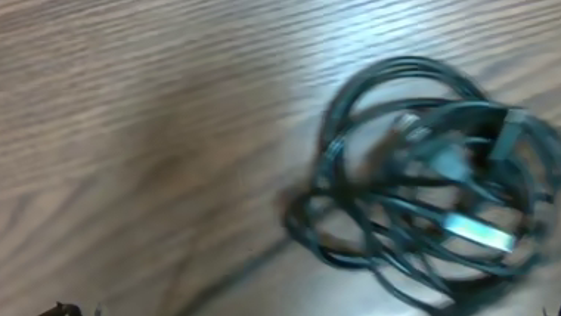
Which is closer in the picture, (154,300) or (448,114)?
(448,114)

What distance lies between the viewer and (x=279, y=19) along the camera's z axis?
0.816 feet

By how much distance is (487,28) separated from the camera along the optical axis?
0.805ft

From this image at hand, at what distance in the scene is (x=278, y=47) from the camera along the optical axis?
0.251 m

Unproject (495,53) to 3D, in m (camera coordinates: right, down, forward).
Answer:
(0.115, -0.056, 0.247)

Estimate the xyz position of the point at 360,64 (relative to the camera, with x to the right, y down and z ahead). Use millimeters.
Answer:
(43, -49, 250)

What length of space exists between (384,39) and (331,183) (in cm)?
8.2

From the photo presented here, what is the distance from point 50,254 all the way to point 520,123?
0.855ft

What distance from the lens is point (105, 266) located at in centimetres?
27.0

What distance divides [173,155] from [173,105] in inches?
1.04

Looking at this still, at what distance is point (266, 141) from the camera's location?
0.845 feet

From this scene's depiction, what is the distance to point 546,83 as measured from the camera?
0.248 metres

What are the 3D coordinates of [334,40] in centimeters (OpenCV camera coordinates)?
(2.9, -6.1, 24.9)

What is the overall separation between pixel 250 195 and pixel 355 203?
5.7 centimetres

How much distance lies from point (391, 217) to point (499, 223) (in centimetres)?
6.2

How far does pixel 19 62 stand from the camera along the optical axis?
0.841 ft

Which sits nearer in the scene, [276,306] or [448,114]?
[448,114]

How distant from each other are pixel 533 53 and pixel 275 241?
173 millimetres

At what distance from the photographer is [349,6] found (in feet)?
0.809

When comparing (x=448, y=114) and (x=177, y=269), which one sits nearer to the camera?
(x=448, y=114)

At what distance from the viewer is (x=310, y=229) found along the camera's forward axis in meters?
0.263
